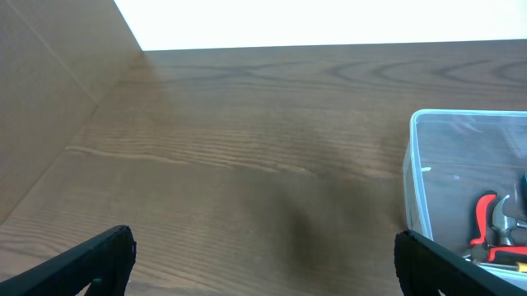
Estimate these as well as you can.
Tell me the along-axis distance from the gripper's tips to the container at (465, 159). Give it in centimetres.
26cm

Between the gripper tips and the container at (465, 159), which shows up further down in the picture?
the gripper tips

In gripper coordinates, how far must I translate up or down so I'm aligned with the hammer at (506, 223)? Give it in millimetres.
140mm down

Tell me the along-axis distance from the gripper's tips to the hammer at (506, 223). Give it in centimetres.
17cm

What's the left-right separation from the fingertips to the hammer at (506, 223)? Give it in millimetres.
278mm right

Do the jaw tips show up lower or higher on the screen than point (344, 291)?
higher

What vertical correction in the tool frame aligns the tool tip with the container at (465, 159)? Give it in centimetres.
11cm down

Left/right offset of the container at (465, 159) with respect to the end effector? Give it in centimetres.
29cm right

